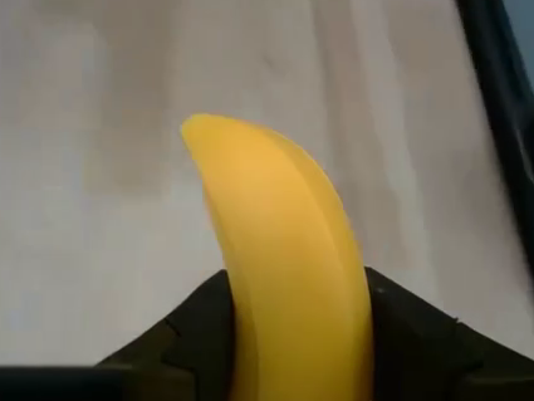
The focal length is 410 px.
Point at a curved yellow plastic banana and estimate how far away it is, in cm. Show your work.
Position in the image: (285, 238)
Opposite edges: (231, 284), (360, 263)
Size in pixels = √((360 − 231)² + (284 − 263)²) = 131 px
Actual size ≈ 2.5 cm
Depth = focal length × actual size / size in pixels = 410 × 2.5 / 131 = 7.8 cm
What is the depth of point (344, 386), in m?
0.074
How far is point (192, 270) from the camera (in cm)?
20.0
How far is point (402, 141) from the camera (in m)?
0.226
